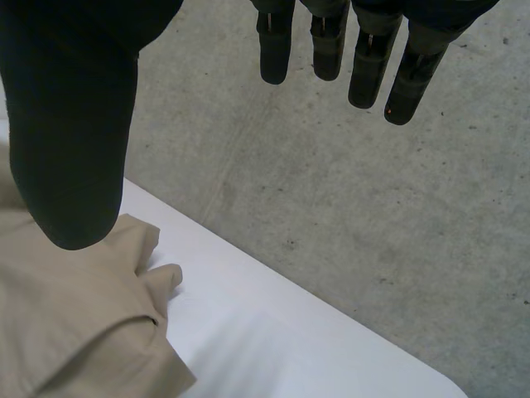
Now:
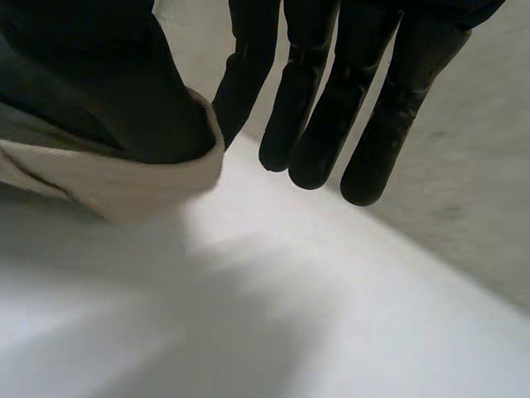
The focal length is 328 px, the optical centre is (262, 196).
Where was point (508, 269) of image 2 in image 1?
[315, 282]
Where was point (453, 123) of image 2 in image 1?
[277, 184]
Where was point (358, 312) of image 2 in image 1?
[199, 335]
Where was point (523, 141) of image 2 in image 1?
[317, 198]
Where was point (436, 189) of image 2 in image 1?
[270, 230]
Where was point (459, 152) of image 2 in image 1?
[282, 205]
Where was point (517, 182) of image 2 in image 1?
[316, 225]
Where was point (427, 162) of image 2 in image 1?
[264, 211]
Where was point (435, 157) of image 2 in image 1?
[268, 208]
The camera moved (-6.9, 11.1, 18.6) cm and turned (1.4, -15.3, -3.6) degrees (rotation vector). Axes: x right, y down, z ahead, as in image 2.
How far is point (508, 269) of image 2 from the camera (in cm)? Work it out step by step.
Match in image 1: (315, 282)
Lens distortion: small
With the camera's turn undone = (315, 282) rotated by (-1.4, 15.3, 3.6) degrees = (405, 305)
Shift in x = 405 − 508 = -103 px
Pixels from centre = 405 − 262 = 143 px
Depth = (focal length × move right − pixels from centre × move ahead) / shift = (328 × (-6.9) − 143 × 18.6) / (-103) = (-2263.2 − 2659.8) / (-103) = -4923 / (-103) = 47.8 cm
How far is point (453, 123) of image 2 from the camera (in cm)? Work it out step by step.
Match in image 1: (277, 184)
Lens distortion: small
With the camera's turn undone = (277, 184) rotated by (-1.4, 15.3, 3.6) degrees = (368, 196)
Shift in x = 368 − 453 = -85 px
Pixels from centre = 368 − 262 = 106 px
Depth = (focal length × move right − pixels from centre × move ahead) / shift = (328 × (-6.9) − 106 × 18.6) / (-85) = (-2263.2 − 1971.6) / (-85) = -4234.8 / (-85) = 49.8 cm
